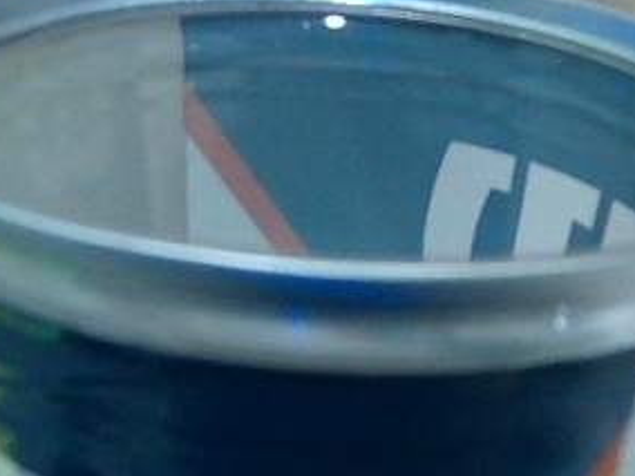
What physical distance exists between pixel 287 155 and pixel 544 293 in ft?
0.18

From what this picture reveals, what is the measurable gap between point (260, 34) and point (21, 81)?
0.130 feet

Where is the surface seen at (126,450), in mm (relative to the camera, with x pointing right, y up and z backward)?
(-20, -22, -88)

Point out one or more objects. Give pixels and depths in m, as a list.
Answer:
- tennis can (320, 470): 0.087 m

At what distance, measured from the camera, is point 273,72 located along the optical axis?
15.4 cm

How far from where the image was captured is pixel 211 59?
153mm

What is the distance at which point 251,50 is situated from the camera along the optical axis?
0.15m

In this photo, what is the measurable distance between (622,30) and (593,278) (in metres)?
0.05

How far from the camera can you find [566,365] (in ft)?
0.41

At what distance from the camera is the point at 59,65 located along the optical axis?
14.6 centimetres

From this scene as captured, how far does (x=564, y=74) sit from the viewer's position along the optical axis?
0.497 feet

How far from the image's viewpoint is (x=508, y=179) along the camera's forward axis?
0.500 feet

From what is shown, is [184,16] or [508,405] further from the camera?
[184,16]

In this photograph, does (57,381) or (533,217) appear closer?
(57,381)

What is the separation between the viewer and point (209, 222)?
0.516 ft

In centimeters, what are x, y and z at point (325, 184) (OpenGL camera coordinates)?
(0.2, 0.9, -15.7)

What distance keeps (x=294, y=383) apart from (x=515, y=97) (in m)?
0.08

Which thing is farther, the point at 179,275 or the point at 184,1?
the point at 184,1
